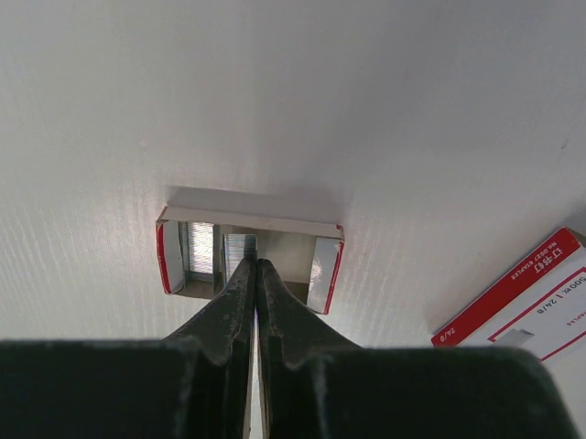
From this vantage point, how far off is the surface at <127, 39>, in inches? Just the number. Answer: 4.5
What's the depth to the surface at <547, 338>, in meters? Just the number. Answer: 0.155
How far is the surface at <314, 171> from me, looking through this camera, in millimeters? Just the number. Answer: 136
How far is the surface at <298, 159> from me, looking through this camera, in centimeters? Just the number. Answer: 13.4
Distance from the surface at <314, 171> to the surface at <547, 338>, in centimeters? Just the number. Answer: 10.9
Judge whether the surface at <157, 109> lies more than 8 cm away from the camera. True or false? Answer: true
